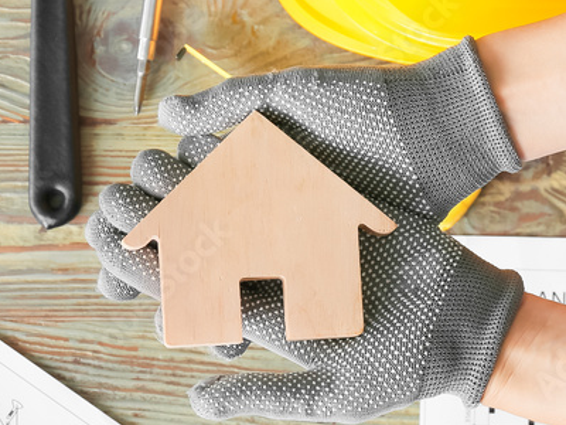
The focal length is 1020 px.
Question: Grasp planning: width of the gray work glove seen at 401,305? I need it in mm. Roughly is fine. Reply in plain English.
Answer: The real width of the gray work glove seen at 401,305 is roughly 121mm.

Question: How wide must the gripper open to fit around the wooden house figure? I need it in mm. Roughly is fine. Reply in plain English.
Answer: The wooden house figure is roughly 112mm across.

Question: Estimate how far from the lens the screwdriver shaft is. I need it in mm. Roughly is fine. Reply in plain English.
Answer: The screwdriver shaft has a depth from the camera of 544mm.

